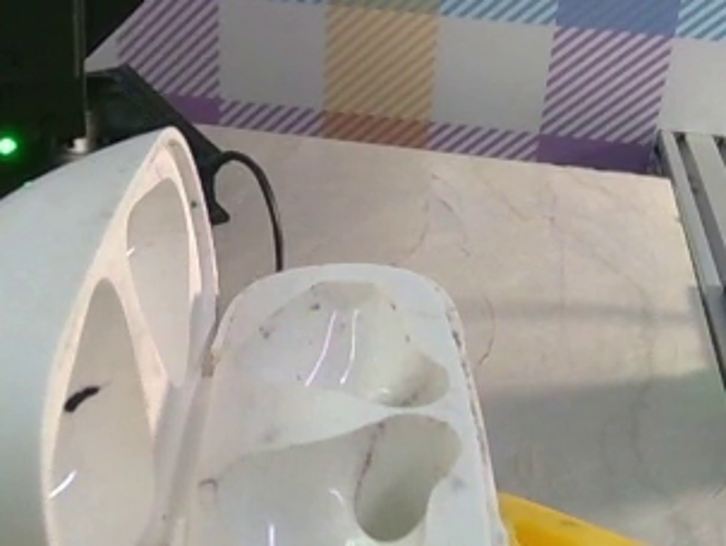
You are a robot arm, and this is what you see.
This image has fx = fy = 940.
Input: Answer this for the image: the white oval charging case at (336, 528) closer to the camera than the spot at pixel (624, 276)?
Output: Yep
Input: Tell me the distance from the viewpoint to the spot at pixel (569, 20).
Output: 27.4 in
Input: So how far away from us is the spot at pixel (458, 544) in this picture?
Output: 2.3 in
Input: Work out how far the spot at pixel (461, 125) is from the camera's viewpoint.
Output: 29.6 in
Input: What's the depth to the spot at pixel (655, 58)?
Output: 27.6 in
